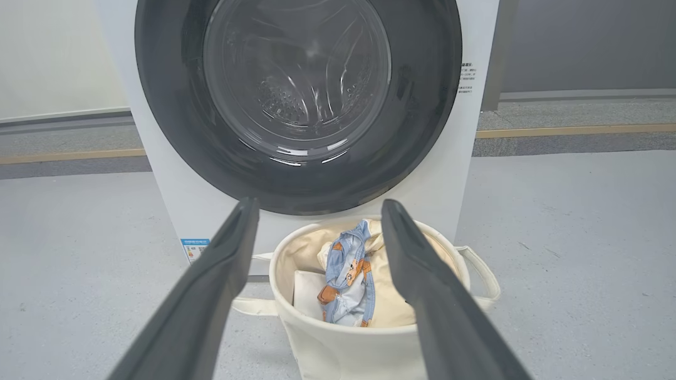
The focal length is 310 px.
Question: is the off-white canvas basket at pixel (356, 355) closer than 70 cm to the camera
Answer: Yep.

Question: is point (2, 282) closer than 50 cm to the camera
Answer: Nope.

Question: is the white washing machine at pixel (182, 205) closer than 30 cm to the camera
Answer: Nope.

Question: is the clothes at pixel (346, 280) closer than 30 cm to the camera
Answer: Nope.

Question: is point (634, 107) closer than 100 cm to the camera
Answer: Nope.

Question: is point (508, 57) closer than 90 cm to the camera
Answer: Nope.

